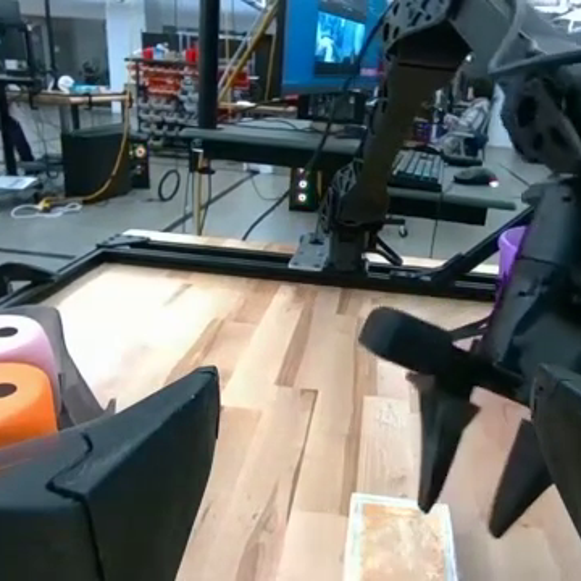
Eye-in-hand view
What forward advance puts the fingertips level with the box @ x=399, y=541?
approx. 17.2 cm
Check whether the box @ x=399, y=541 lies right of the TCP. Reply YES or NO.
YES
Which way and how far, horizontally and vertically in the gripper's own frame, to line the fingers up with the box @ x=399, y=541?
3.4 cm to the right and 21.5 cm down
